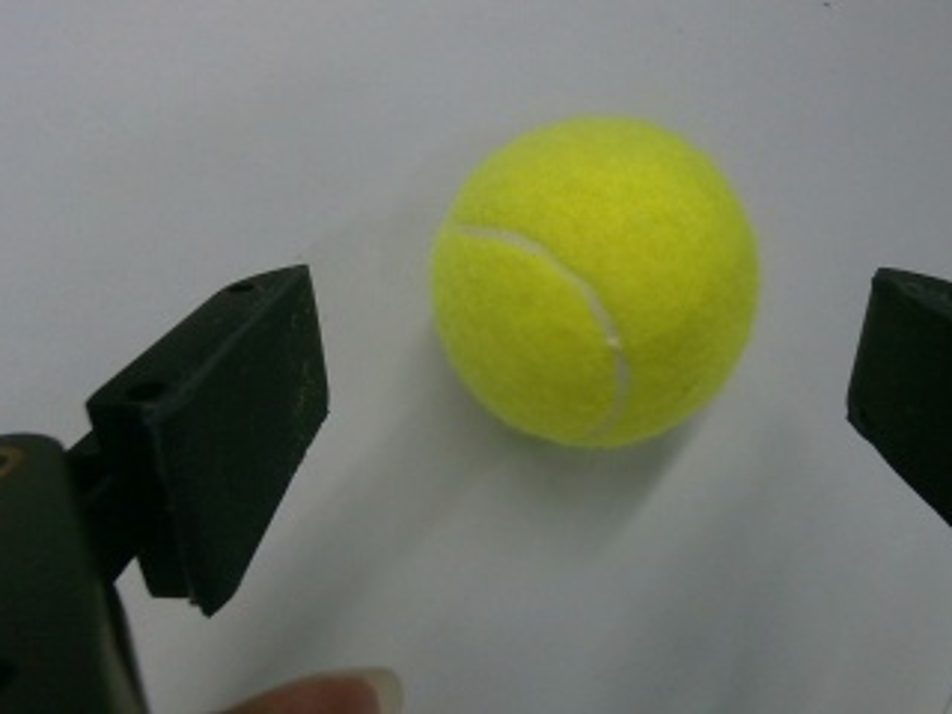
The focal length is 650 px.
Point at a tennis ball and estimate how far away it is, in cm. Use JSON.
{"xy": [596, 245], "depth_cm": 10.6}
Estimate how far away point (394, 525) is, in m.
0.140
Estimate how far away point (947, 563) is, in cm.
16.4
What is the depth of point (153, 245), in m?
0.154
